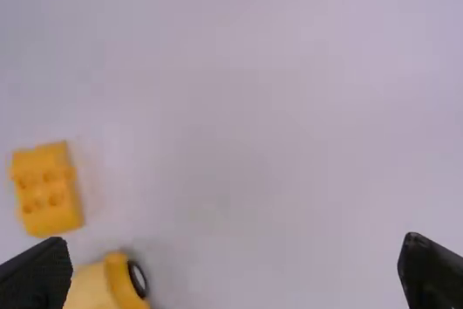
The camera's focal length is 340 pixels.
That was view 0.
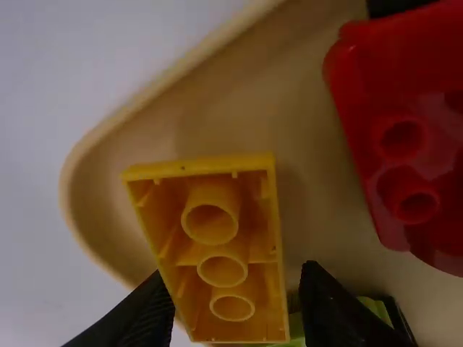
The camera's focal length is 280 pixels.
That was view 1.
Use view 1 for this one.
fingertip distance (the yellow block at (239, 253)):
31 millimetres
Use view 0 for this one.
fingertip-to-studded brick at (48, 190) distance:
171 millimetres
